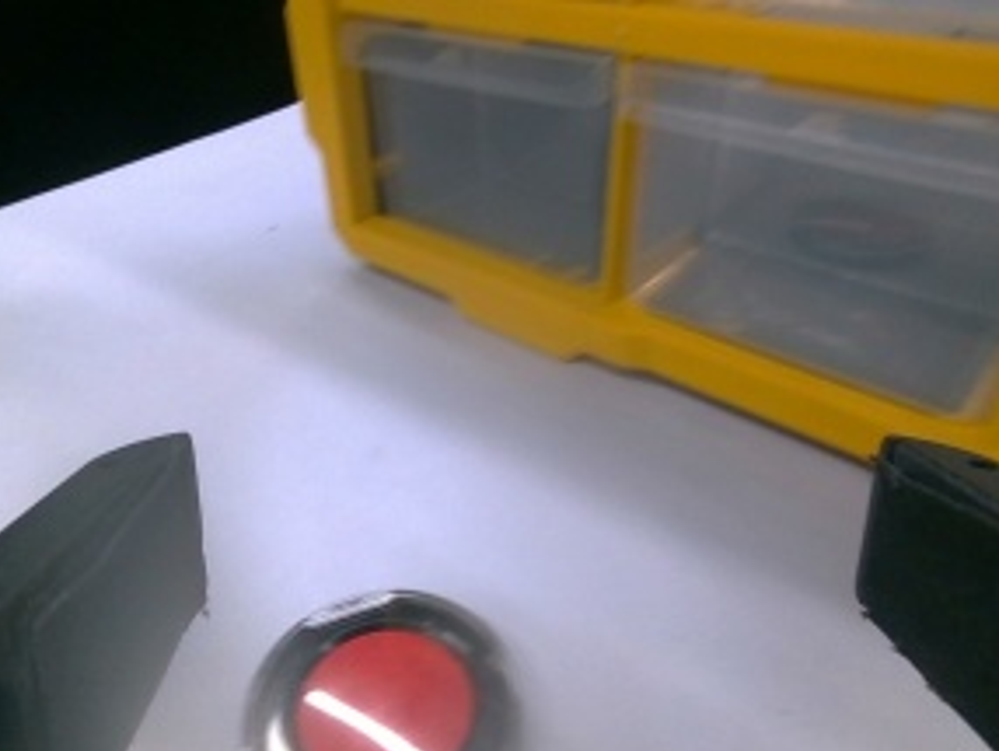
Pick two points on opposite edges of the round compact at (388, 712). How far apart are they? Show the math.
Real size ≈ 6.1 cm
Edges: (249, 712), (511, 712)
Size in the image = 511 − 249 = 262 px
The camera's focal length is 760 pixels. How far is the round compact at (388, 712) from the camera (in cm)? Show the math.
Depth = focal length × real size ÷ size in the image = 760 × 6.1 ÷ 262 = 17.7 cm
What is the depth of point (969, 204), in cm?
18.4
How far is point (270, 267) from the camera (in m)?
0.35
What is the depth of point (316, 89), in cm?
30.2
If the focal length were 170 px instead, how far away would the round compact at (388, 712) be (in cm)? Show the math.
Depth = focal length × real size ÷ size in the image = 170 × 6.1 ÷ 262 = 4.0 cm
